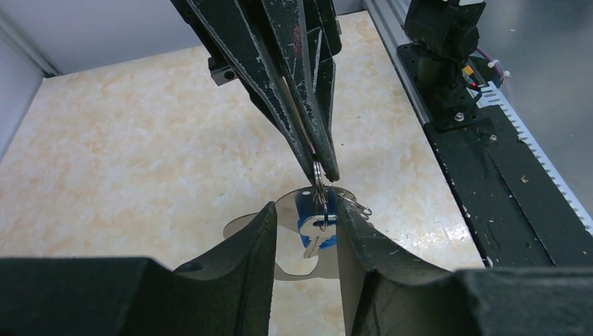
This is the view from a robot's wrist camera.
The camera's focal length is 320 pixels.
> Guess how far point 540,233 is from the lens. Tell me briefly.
Depth: 34.7 cm.
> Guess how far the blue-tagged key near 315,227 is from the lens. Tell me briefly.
Depth: 15.5 cm.
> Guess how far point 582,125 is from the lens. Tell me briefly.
Depth: 41.5 cm.
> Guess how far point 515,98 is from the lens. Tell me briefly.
Depth: 46.0 cm.
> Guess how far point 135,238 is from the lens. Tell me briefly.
Depth: 44.0 cm.
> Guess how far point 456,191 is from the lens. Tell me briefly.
Depth: 39.7 cm.
